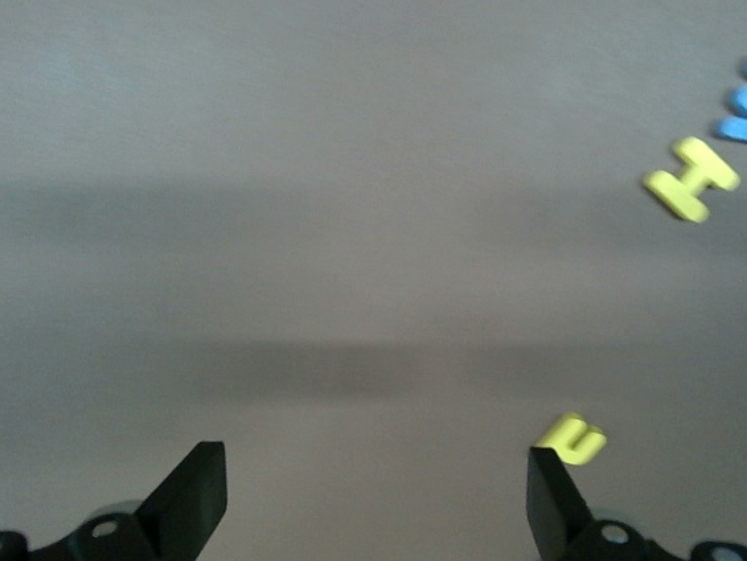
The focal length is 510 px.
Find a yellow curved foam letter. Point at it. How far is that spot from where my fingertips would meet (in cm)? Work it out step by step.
Where the fingertips would meet: at (377, 470), depth ≈ 16.4 cm
Yellow curved foam letter: at (574, 439), depth ≈ 28.3 cm
Ahead = object depth - fingertip depth = 28.3 - 16.4 = 11.9 cm
Right of the fingertips ≈ 10.1 cm
Down from the fingertips ≈ 2.8 cm
Straight-line distance = sqrt(ahead^2 + right^2 + down^2) = sqrt(11.9^2 + 10.1^2 + 2.8^2) = 15.9 cm
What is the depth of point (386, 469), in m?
0.291
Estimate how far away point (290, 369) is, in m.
0.276
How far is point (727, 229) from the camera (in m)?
0.259
